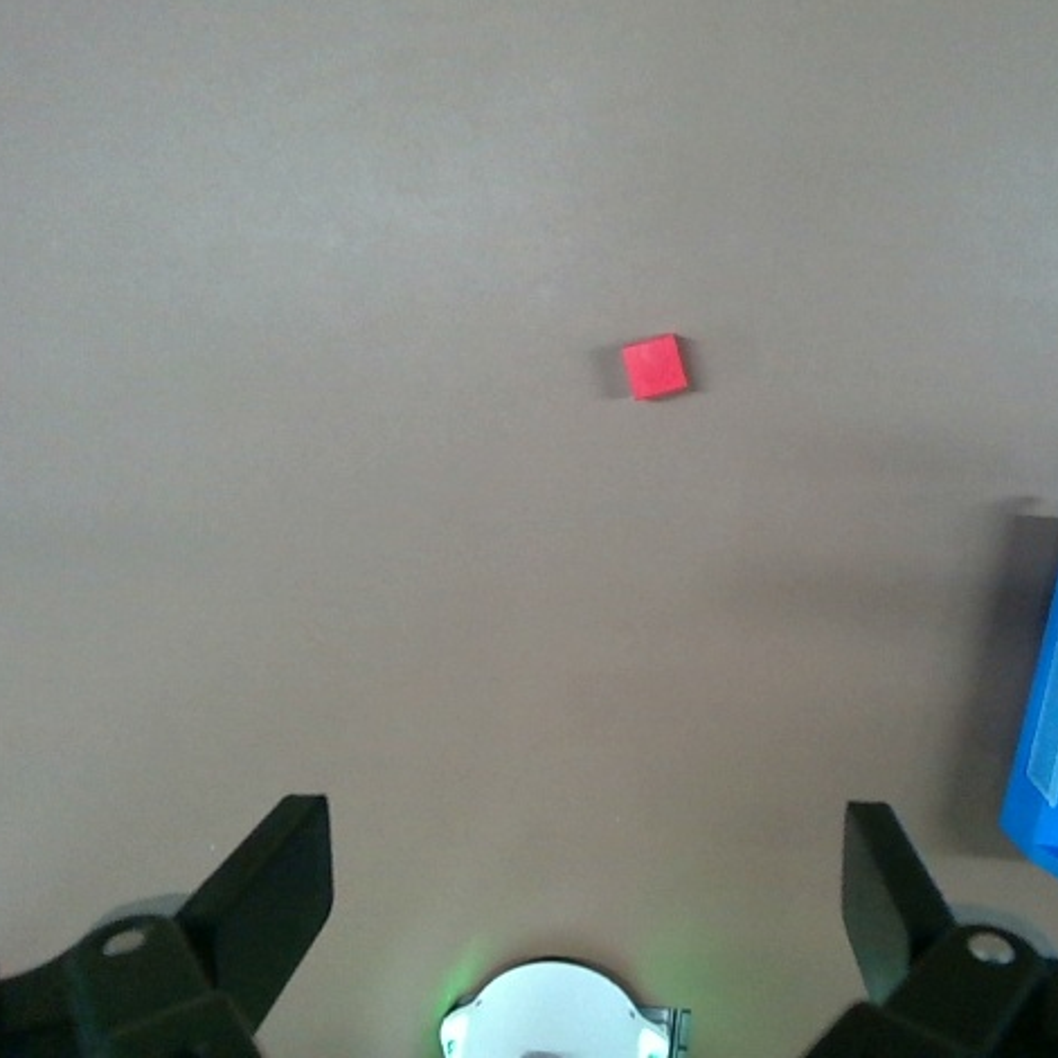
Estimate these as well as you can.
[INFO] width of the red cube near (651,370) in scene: 0.038m
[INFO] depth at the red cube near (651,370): 0.560m
